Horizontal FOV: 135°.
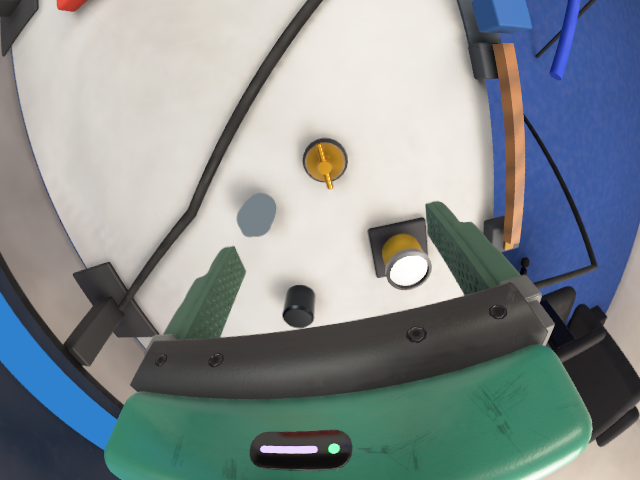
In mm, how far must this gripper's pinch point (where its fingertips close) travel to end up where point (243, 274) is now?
57

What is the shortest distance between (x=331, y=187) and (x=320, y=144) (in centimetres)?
5.5

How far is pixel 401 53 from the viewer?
280 millimetres

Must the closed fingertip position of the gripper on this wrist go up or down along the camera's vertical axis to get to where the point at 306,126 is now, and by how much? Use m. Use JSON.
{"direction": "up", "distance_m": 0.148}

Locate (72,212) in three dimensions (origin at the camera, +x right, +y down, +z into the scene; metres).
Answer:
(-0.518, -0.058, 0.401)

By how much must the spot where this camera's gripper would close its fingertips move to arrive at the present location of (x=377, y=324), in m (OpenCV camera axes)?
(0.008, 0.020, -0.091)

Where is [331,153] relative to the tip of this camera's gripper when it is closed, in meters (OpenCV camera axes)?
(0.008, -0.105, 0.166)

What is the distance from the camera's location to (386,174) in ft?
1.190

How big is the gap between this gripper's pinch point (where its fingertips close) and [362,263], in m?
0.292

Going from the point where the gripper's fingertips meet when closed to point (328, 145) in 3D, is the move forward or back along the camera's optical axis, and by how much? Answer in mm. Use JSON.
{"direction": "forward", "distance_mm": 171}

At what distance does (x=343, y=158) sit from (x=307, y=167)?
0.047m

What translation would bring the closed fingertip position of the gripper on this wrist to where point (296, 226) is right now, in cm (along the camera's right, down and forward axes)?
(-4.1, -2.0, 25.4)

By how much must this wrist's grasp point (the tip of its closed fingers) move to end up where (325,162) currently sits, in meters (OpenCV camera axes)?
(0.001, -0.091, 0.158)

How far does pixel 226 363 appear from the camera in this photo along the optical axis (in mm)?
61

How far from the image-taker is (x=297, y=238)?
0.416 meters

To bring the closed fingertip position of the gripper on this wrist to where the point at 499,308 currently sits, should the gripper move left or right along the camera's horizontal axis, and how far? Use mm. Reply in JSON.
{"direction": "right", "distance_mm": 37}

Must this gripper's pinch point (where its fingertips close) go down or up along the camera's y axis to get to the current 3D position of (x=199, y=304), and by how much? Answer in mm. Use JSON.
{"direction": "down", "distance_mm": 29}

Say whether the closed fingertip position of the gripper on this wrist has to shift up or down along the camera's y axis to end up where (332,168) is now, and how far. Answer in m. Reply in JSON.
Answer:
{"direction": "up", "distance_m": 0.086}

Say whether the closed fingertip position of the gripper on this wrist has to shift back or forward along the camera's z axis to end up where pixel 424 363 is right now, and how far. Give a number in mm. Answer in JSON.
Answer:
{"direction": "back", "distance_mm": 104}
